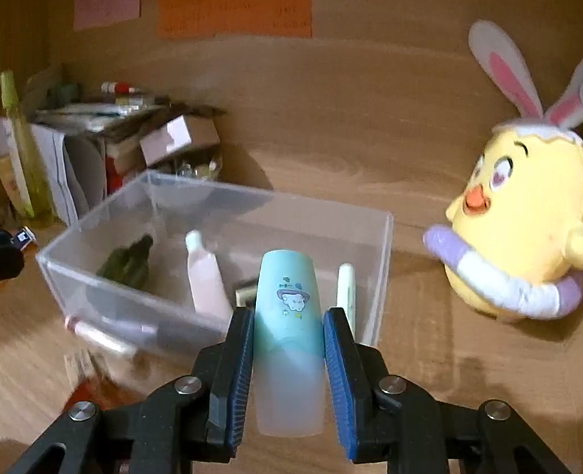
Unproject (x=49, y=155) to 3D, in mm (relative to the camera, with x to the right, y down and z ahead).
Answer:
(-293, -98, 342)

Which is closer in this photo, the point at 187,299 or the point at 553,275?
the point at 553,275

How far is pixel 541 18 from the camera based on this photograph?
23.3cm

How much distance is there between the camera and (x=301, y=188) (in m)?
0.440

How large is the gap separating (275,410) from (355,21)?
0.357 m

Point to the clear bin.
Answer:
[382,254]

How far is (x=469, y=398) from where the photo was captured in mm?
222

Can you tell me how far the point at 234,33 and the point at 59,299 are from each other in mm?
338

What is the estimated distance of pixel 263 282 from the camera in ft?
0.434

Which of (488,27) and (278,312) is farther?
(488,27)

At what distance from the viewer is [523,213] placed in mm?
220

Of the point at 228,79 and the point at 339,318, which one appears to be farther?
the point at 228,79

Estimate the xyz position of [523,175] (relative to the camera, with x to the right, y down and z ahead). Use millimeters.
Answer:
(178, -46, 222)

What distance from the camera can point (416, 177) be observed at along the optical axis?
382 mm

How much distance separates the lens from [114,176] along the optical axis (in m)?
0.392

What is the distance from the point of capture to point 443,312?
298mm

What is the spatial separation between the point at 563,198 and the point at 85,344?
1.314 ft

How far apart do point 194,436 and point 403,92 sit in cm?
36.4

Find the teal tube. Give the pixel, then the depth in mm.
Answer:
[290,338], 114 mm
